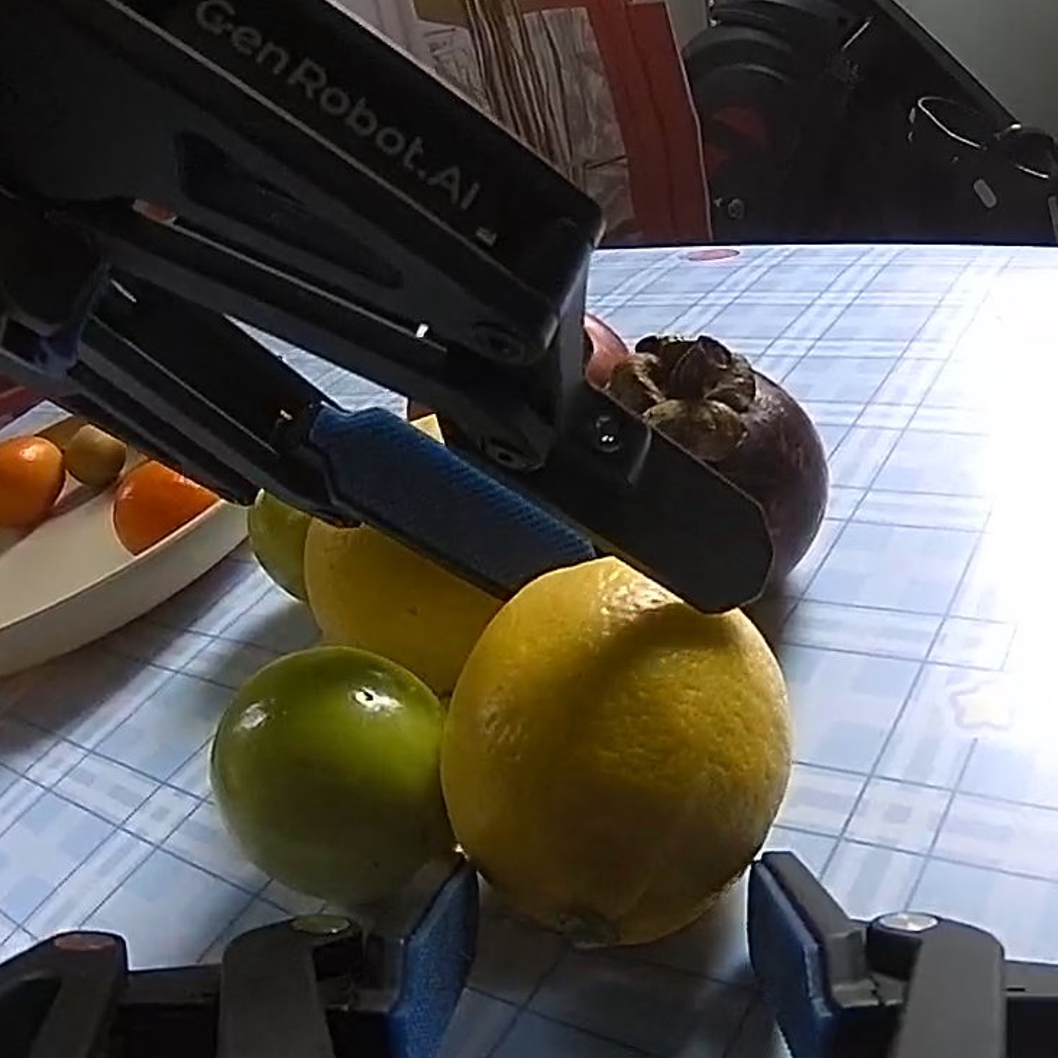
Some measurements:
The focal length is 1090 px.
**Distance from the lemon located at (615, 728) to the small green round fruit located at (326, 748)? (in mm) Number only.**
63

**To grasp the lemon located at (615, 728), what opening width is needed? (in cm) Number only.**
4.6

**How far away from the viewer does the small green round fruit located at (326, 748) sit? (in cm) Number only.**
17.4

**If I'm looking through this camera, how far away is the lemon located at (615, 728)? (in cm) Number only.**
13.4

